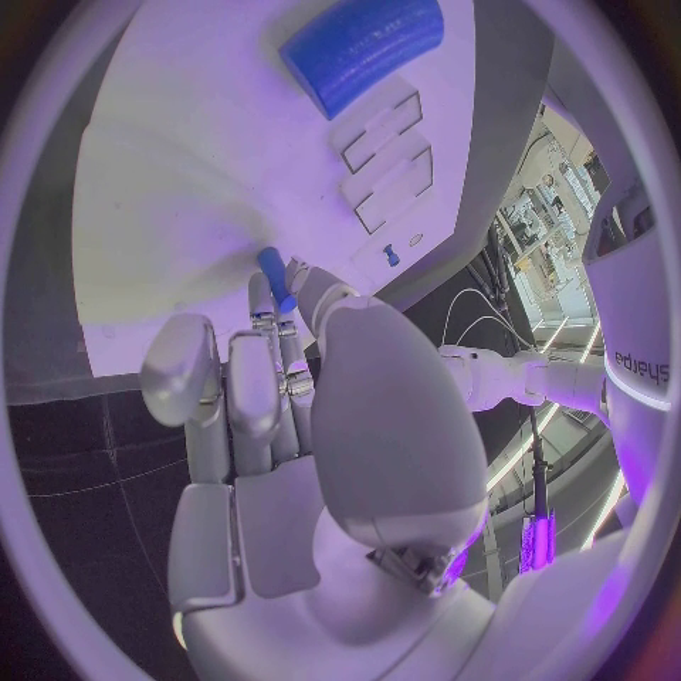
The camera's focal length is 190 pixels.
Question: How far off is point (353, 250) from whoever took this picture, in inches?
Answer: 7.9 inches

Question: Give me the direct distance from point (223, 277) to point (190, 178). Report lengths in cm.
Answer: 7.5 centimetres

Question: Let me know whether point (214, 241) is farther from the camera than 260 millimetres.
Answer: no

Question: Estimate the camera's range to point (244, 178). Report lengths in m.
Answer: 0.084 metres

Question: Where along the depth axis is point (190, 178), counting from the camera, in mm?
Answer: 67 millimetres

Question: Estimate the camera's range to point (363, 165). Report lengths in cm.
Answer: 10.1 centimetres

